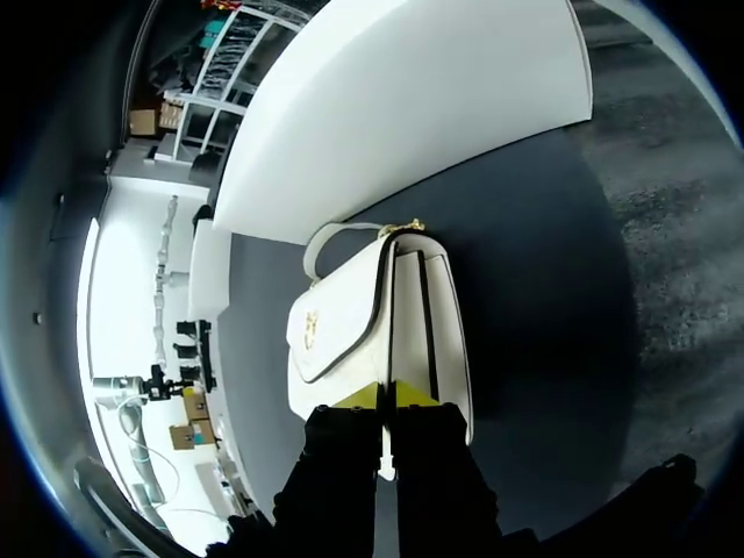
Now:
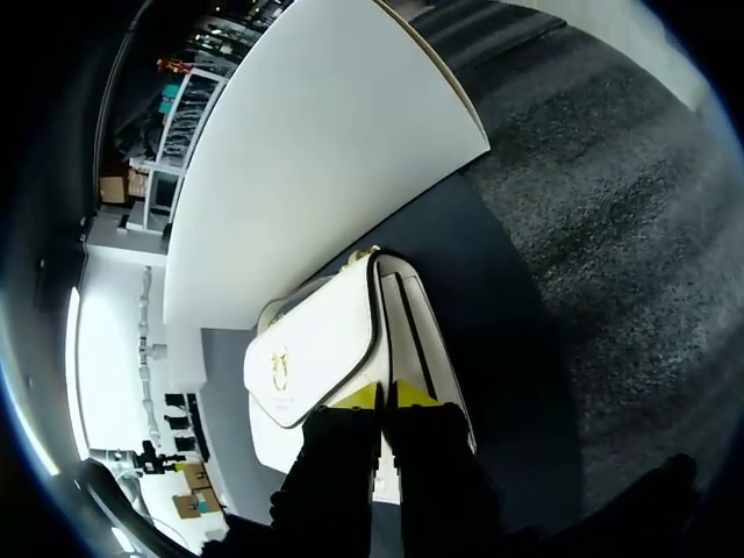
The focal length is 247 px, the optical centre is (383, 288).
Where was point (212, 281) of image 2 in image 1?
[290, 179]
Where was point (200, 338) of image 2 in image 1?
[228, 263]
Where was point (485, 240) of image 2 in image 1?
[585, 187]
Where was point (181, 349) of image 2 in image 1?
[204, 274]
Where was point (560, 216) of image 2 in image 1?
[642, 187]
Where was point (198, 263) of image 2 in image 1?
[285, 153]
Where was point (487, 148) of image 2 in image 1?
[588, 116]
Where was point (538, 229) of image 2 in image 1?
[626, 191]
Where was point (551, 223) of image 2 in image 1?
[635, 190]
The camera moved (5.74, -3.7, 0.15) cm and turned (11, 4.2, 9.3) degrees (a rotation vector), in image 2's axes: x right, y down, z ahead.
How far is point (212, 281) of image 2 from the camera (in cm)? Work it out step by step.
Same point in image 1: (290, 179)
Lens distortion: too large to triangulate
Estimated depth ≈ 19.6 cm
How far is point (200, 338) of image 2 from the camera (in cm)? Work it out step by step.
Same point in image 1: (228, 263)
Lens distortion: too large to triangulate
Estimated depth ≈ 68.7 cm
